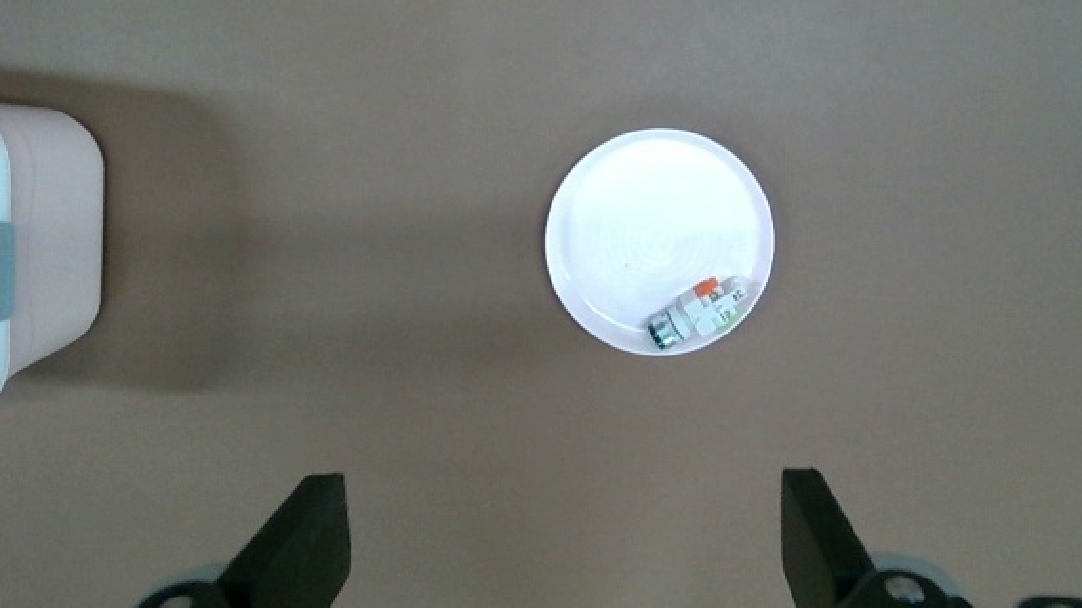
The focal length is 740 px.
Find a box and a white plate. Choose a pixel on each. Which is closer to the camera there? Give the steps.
Box: at (44, 248), depth: about 52.3 cm
White plate: at (629, 233), depth: about 60.2 cm
Depths: 52.3 < 60.2
Closer to the camera: box
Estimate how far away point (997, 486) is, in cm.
63.4
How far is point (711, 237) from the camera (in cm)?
60.3
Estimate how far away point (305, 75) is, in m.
0.590
